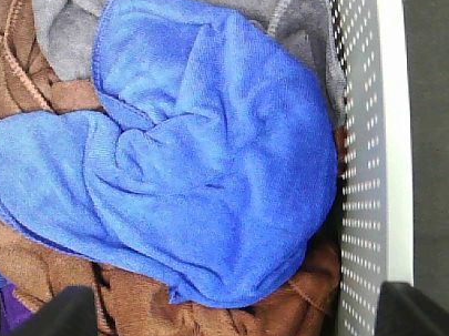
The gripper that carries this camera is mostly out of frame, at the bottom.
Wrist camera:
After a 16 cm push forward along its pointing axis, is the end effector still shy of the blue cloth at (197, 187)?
Yes
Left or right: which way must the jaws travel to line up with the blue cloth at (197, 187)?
Hmm, left.
